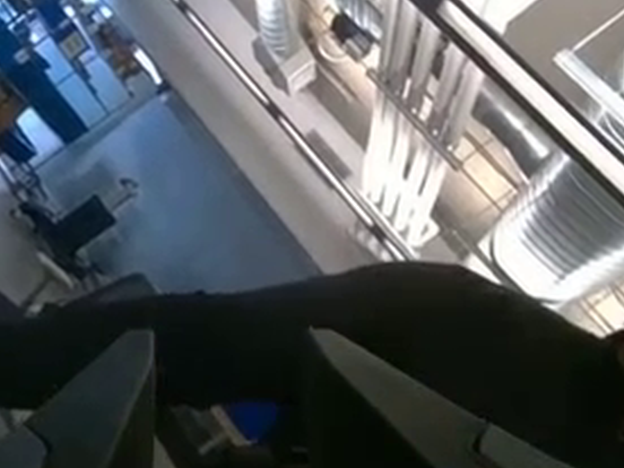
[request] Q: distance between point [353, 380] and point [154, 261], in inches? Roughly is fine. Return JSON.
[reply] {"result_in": 216}
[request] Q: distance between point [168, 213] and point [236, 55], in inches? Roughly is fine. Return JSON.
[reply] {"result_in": 50}
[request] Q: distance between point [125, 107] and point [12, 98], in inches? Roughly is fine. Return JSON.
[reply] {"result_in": 36}
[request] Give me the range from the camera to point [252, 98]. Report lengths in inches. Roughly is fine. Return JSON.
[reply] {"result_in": 212}
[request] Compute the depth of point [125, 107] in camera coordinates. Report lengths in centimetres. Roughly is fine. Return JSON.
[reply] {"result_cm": 553}
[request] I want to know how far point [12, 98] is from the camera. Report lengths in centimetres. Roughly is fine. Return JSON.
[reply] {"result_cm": 544}
